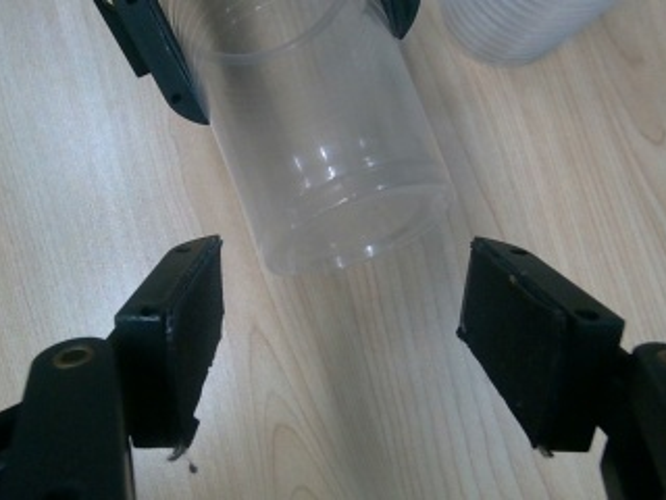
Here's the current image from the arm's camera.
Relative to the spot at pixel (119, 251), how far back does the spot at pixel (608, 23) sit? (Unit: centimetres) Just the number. 4.1
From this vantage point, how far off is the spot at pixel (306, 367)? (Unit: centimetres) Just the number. 20.9
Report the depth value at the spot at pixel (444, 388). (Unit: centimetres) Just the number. 21.8
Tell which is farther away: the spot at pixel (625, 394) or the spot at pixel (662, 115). spot at pixel (662, 115)
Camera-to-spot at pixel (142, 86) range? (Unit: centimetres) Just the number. 20.3
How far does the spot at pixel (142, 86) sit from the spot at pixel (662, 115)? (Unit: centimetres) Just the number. 25.9
